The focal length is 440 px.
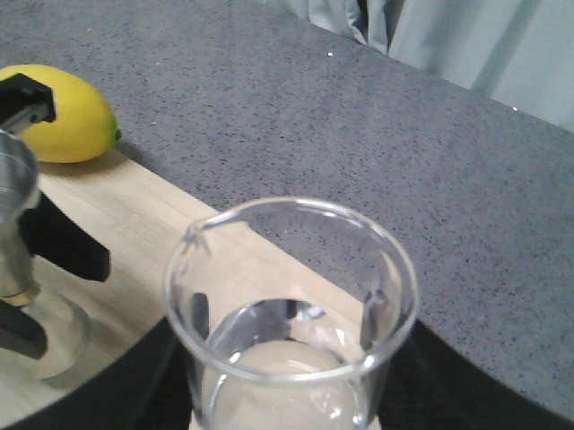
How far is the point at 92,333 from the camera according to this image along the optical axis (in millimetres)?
244

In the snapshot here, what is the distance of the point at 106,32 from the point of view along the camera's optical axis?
18.70 inches

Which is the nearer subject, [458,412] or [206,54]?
[458,412]

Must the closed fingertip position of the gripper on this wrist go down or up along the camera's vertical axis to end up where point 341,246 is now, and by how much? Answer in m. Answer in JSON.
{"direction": "up", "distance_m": 0.023}

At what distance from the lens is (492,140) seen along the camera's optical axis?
0.45 meters

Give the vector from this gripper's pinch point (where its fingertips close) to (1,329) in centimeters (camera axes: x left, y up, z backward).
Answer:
(8.9, -0.6, -1.7)

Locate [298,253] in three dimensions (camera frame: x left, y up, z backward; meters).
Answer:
(-0.003, -0.018, -0.162)

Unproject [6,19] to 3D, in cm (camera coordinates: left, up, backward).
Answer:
(30.0, 19.7, -46.6)

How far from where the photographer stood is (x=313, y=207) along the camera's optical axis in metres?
0.09

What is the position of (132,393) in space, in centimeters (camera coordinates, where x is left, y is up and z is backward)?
(2.5, -3.0, -7.1)

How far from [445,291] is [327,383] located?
0.27 metres

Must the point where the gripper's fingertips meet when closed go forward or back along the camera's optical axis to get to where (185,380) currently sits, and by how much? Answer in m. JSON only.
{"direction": "back", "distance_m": 0.023}

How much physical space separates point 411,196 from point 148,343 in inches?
12.63

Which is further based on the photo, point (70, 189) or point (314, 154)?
point (314, 154)

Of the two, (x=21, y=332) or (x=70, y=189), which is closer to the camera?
(x=21, y=332)

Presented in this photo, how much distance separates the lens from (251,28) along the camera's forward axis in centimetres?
52.6

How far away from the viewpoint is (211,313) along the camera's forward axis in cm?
8.9

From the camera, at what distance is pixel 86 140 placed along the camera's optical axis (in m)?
0.29

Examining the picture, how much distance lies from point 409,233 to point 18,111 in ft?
0.89

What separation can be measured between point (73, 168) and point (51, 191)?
24mm

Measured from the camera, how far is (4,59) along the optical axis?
1.379 feet

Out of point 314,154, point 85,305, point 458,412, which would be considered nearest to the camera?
point 458,412

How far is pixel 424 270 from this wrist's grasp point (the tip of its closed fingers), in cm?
23.3

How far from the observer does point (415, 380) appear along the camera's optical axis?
0.268 feet

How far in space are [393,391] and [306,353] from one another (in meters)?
0.02

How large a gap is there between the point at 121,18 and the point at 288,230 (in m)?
0.50

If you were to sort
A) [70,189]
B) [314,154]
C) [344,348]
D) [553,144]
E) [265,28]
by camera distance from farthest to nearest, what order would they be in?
[265,28], [553,144], [314,154], [70,189], [344,348]
